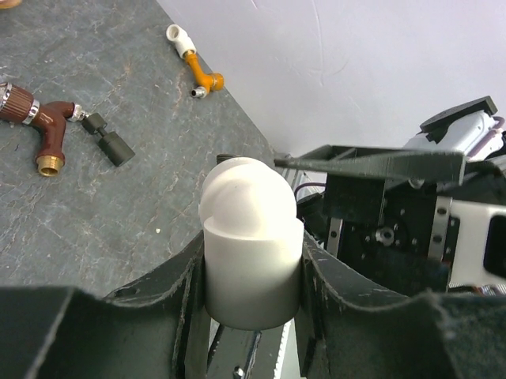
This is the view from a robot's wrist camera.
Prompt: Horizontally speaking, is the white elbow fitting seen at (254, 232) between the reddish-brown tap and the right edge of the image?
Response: Yes

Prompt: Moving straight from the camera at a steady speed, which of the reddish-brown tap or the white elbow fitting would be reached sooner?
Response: The white elbow fitting

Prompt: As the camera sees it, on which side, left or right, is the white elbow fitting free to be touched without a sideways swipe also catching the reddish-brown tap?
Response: Right

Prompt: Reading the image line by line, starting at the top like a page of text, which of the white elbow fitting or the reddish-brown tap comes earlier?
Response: The reddish-brown tap

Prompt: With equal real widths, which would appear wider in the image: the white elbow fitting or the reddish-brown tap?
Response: The white elbow fitting

